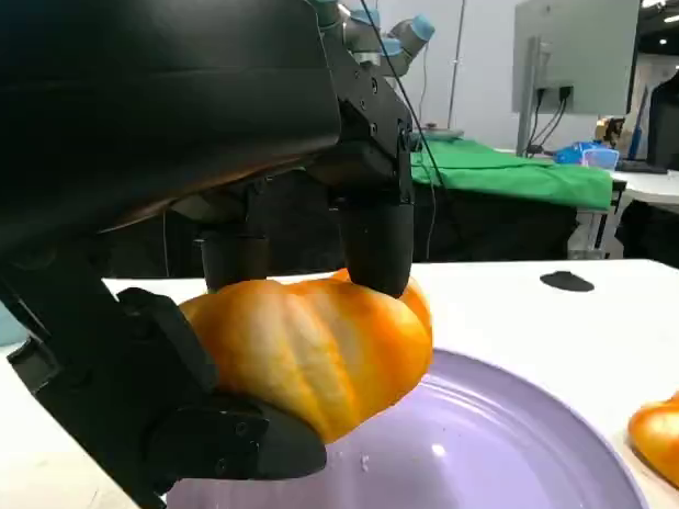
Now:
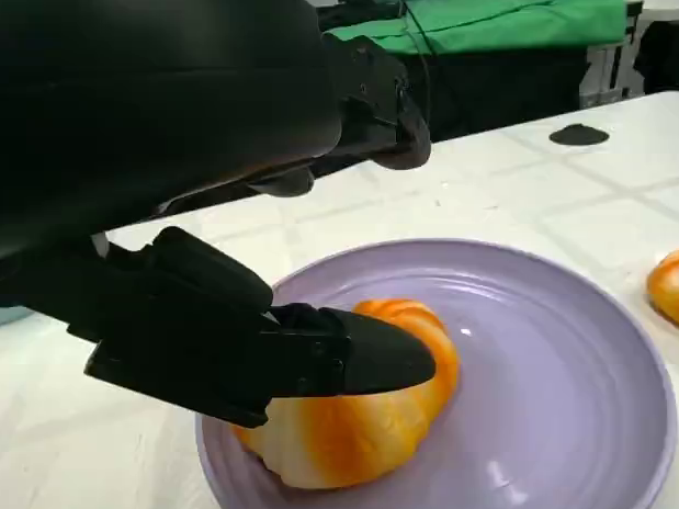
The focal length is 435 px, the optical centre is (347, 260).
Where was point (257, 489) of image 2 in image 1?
out of view
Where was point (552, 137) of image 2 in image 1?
[542, 279]
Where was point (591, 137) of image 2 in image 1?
[578, 286]
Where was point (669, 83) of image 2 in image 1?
[645, 255]
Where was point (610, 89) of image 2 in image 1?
[595, 249]
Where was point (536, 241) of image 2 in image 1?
[523, 369]
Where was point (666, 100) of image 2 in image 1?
[644, 266]
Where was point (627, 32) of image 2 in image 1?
[612, 203]
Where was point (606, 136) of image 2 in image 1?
[591, 287]
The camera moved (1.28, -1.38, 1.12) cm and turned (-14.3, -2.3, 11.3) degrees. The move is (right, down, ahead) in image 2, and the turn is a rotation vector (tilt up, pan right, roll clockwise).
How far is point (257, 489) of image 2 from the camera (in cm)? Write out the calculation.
In image 1: out of view, so can't triangulate
Depth by eye ≈ 17.0 cm
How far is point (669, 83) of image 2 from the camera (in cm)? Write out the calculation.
In image 1: (645, 255)
Lens distortion: small
Without the rotation = (645, 255) rotated by (14.3, 2.3, -11.3) degrees = (670, 76)
Disparity in y = 76 − 83 = -7 px, too small to triangulate
Depth by eye ≈ 128.1 cm
